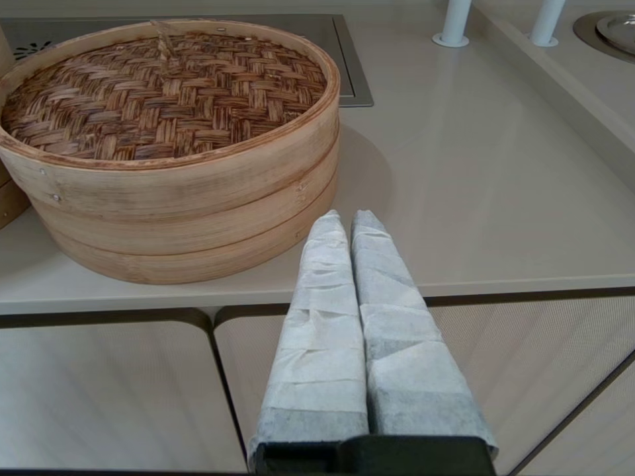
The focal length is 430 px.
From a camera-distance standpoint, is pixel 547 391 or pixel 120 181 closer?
pixel 120 181

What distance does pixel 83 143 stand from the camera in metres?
0.278

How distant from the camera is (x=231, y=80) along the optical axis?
1.091 feet

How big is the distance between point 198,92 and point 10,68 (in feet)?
0.557

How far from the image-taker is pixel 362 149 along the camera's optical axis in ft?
1.473

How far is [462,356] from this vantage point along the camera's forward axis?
39.4 cm

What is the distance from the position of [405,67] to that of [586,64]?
26.6 centimetres

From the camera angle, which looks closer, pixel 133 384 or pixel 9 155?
pixel 9 155

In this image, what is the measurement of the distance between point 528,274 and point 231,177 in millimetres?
237

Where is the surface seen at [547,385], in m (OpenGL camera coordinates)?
(0.241, -0.155, -0.444)

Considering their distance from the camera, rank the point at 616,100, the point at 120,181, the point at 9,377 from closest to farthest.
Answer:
the point at 120,181 < the point at 9,377 < the point at 616,100

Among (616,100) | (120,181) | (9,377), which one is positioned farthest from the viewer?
(616,100)

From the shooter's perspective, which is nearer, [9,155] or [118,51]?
[9,155]

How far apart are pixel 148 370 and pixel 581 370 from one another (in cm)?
41.8

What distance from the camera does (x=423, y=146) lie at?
1.485 ft

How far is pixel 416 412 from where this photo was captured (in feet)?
0.226

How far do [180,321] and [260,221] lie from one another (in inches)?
4.17

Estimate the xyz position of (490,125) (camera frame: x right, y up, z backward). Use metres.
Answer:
(0.195, 0.127, -0.480)

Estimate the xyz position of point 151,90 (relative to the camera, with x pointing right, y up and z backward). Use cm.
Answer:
(-12.7, 11.2, -32.0)

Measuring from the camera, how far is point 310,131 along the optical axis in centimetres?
27.9

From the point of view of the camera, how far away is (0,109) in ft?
0.980

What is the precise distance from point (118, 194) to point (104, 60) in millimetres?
168

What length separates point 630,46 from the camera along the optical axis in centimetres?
64.4
